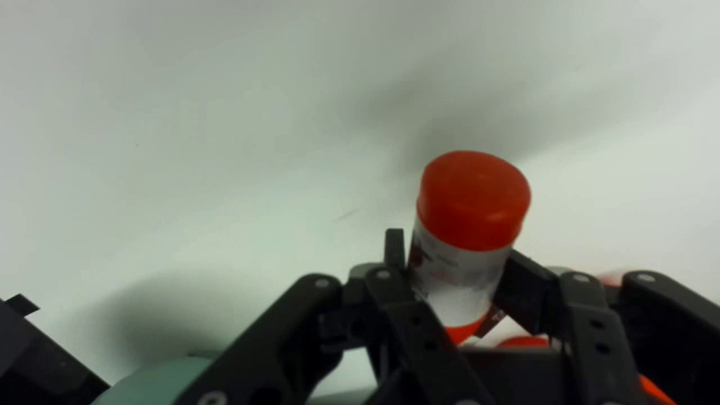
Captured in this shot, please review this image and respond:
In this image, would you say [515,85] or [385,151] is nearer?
[515,85]

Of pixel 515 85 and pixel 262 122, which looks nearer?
pixel 515 85

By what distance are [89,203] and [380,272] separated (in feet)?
0.69

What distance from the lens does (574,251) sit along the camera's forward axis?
0.22 meters

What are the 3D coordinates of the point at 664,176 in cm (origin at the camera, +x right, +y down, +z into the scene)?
(14.1, -1.3, 19.3)

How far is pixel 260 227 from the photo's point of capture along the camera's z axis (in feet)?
0.79

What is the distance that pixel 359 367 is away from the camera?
11.94 inches

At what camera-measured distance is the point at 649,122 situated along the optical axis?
18.0cm

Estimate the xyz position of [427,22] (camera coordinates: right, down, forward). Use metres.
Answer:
(0.027, -0.074, 0.168)

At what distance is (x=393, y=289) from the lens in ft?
0.39

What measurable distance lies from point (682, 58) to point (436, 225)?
0.13m

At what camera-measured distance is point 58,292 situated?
302 mm

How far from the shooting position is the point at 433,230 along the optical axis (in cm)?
13.4

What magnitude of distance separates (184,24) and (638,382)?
0.20m

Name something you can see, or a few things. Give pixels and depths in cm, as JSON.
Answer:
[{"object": "orange bottle", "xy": [472, 208], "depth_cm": 12.5}]

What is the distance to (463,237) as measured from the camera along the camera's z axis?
12.8 cm

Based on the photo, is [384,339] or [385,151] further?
[385,151]

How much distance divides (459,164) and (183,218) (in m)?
0.18
